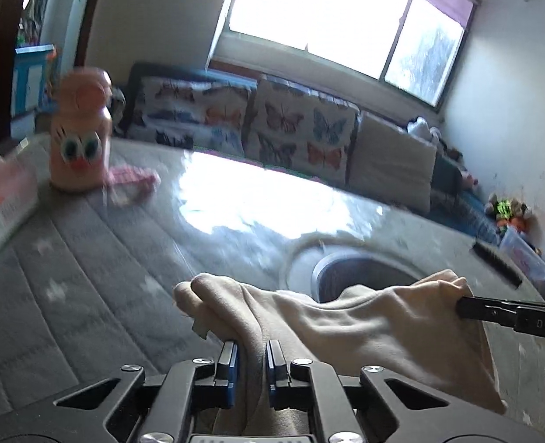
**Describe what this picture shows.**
A black gripper is by a beige cloth on a grey surface, with a pink bottle on the left and cushions below a bright window behind.

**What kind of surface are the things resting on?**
A grey surface with a quilted pattern

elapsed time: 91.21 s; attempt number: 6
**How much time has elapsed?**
91.21 s

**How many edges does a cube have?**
A cube has 12 edges.

**What's the depth to the spot at [358, 117]? A rough figure will do. Tell me briefly.**
About 1.9 m.

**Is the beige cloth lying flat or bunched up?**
Bunched up

